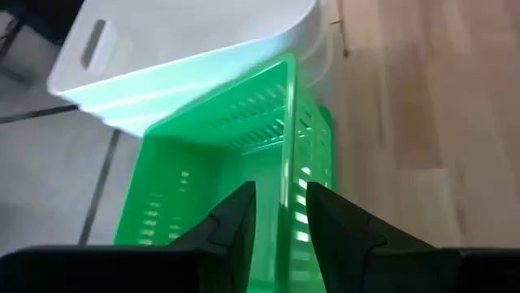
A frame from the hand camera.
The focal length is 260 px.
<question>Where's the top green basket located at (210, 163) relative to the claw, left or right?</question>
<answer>Left</answer>
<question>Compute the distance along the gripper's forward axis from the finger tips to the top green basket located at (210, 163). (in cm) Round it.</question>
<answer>14 cm</answer>
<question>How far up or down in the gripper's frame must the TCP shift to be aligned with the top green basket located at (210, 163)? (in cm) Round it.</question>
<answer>Down by 4 cm</answer>
